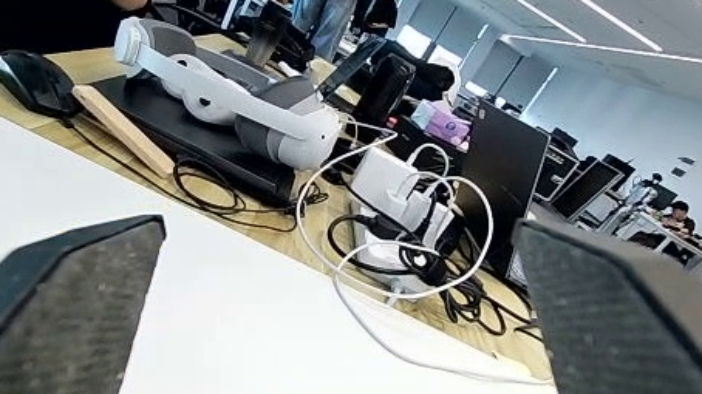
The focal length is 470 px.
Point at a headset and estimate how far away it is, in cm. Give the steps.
Position in the image: (283, 121)
Edges: (115, 50), (336, 138)
Apparent span = √((336 − 115)² + (138 − 50)²) = 238 px
Real span ≈ 27.2 cm
Depth = focal length × real span / apparent span = 470 × 27.2 / 238 = 53.7 cm
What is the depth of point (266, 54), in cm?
130.5
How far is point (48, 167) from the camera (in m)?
0.375
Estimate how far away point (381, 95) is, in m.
1.164
